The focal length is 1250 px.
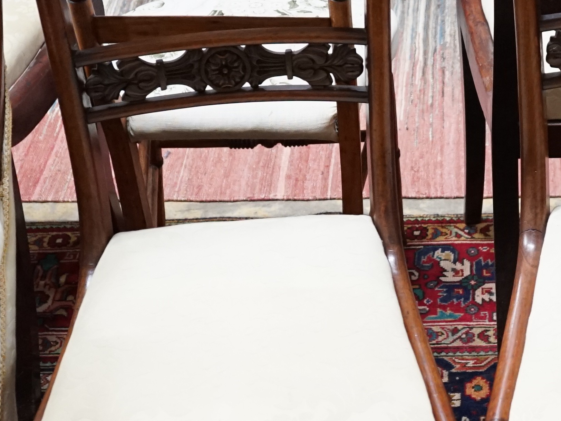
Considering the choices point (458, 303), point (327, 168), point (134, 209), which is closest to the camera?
point (134, 209)

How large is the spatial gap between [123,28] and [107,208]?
1.37ft

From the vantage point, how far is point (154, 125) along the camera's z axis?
218cm

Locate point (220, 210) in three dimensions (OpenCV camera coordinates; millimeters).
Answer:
(-126, 0, 2690)

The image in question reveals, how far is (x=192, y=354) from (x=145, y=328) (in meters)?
0.08

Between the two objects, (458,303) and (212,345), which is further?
(458,303)

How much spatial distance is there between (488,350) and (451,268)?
0.25 meters

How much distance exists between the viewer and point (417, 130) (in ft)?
9.53

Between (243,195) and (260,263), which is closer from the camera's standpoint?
(260,263)

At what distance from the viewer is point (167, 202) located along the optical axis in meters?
2.73

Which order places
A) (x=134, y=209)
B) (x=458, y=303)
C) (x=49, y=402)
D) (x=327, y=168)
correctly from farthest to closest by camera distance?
(x=327, y=168) > (x=458, y=303) > (x=134, y=209) > (x=49, y=402)

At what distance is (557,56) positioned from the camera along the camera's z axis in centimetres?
161

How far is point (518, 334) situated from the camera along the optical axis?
151cm

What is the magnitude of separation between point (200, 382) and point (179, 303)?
0.49ft

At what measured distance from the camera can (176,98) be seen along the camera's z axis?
166cm

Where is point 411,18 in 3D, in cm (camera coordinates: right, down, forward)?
(35, -52, 337)

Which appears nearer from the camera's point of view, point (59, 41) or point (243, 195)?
point (59, 41)

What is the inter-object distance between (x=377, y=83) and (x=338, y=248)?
0.22 metres

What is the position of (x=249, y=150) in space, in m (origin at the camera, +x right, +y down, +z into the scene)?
(-0.07, -0.14, 2.93)

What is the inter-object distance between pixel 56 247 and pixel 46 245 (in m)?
0.03

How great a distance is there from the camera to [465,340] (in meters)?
2.26

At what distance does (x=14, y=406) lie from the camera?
1.72 meters

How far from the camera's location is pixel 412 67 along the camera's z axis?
3.14 meters
